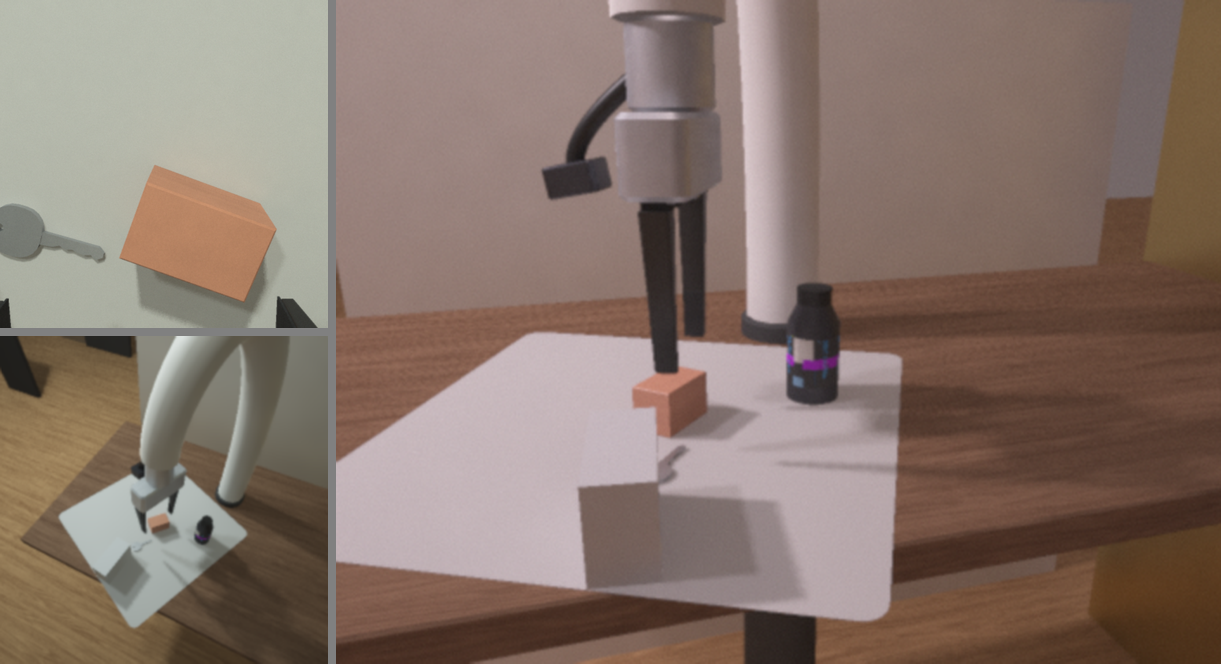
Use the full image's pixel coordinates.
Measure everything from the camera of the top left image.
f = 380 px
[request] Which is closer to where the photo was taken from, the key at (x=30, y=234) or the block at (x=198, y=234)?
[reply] the block
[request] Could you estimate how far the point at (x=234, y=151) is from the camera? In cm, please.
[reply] roughly 17.8 centimeters
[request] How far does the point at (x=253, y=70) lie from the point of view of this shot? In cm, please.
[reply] roughly 17.1 centimeters
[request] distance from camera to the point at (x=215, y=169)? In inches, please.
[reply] roughly 7.1 inches
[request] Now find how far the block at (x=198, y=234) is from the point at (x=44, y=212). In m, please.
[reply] roughly 0.084 meters
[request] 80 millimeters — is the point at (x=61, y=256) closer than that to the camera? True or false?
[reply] false
